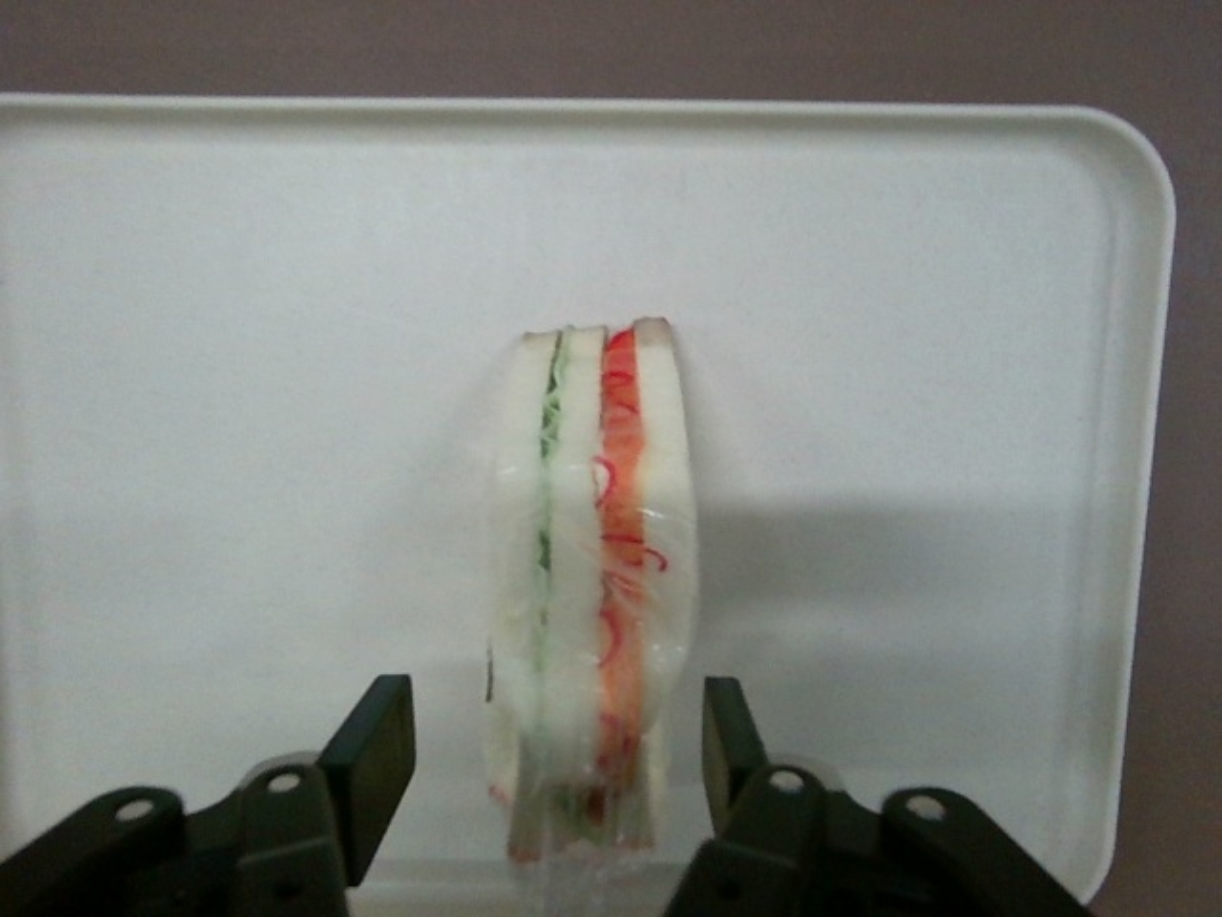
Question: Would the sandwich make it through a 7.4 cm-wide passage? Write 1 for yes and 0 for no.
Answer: 1

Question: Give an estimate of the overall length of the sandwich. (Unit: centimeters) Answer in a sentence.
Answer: My estimate is 14.4 cm.

